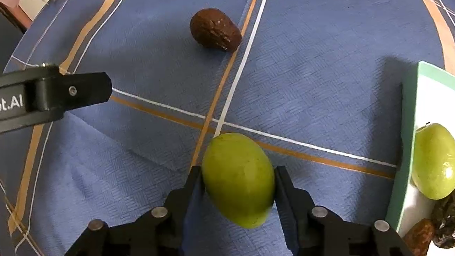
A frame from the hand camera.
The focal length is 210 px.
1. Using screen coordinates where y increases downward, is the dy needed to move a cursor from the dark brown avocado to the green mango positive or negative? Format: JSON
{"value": "positive"}
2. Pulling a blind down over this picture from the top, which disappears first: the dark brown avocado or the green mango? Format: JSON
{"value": "the dark brown avocado"}
